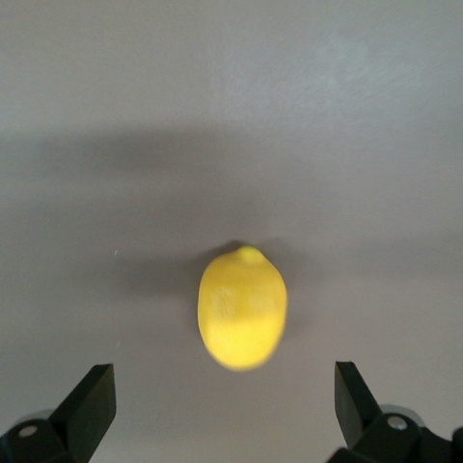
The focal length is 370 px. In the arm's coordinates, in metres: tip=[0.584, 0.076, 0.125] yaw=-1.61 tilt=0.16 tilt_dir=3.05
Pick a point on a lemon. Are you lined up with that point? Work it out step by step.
Lemon: pixel (243, 294)
Spot straight below the gripper: (232, 290)
Offset right in the picture ~ 0.007 m
Offset up in the picture ~ -0.002 m
Picture right, in the arm's axes = (cos(yaw), sin(yaw)) = (cos(-1.61), sin(-1.61)) = (-0.039, -0.999)
Picture up, in the arm's axes = (-sin(yaw), cos(yaw)) = (0.999, -0.039)
Move = offset right * picture right + offset up * picture up = 0.007 * (-0.039, -0.999) + (-0.002) * (0.999, -0.039) = (-0.002, -0.007) m
New position = tip + move = (0.584, 0.076) + (-0.002, -0.007) = (0.582, 0.069) m
Length of the move = sqrt((-0.002)**2 + (-0.007)**2) = 0.007 m
Lined up (within 0.02 m)? 0.007 < 0.02, so yes
